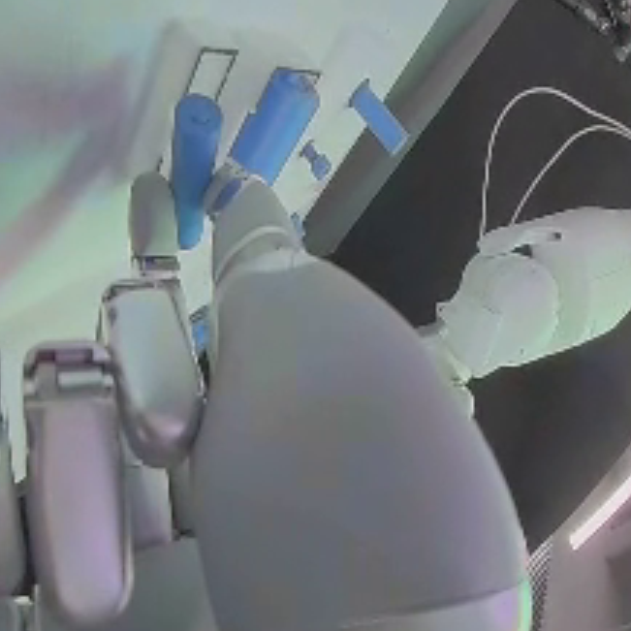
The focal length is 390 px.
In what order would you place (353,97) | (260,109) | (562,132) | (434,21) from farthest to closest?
(562,132), (434,21), (353,97), (260,109)

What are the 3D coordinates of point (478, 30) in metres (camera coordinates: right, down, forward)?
(0.237, -0.307, 0.473)

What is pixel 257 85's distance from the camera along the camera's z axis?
0.460 ft

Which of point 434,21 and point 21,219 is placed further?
point 434,21

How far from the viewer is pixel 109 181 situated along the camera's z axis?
127 millimetres

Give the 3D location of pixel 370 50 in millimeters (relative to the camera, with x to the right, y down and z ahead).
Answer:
(40, -134, 230)

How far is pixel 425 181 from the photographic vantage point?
28.70 inches

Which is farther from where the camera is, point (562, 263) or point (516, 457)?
point (516, 457)

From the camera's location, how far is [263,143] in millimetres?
151

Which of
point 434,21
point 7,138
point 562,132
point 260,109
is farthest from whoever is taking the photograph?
point 562,132

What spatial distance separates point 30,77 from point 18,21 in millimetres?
14

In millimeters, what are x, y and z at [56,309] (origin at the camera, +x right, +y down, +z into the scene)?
(-116, -1, 151)

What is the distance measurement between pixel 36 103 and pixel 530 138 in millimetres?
750

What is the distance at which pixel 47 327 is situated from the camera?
0.15 m

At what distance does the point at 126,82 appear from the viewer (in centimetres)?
10.3

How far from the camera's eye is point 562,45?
568mm

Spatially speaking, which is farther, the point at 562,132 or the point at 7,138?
the point at 562,132

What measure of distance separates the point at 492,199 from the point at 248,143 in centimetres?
65.4

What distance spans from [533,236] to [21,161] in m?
0.43

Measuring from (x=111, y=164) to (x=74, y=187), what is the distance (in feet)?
0.05

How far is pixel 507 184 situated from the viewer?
0.67m

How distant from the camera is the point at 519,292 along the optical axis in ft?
1.12

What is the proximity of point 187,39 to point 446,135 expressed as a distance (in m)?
0.67
